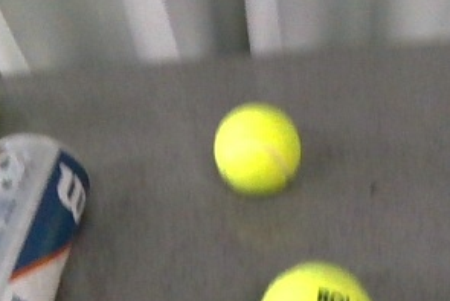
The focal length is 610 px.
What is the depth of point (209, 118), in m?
0.57
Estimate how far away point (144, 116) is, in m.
0.59
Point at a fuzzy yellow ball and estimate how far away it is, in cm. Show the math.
Position in the image: (257, 139)
Edges: (257, 103), (257, 194)
Span in the image = 194 - 103 = 91 px
Actual span: about 7.0 cm
Depth = focal length * actual span / span in the image = 610 * 7.0 / 91 = 46.9 cm
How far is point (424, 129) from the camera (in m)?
0.53
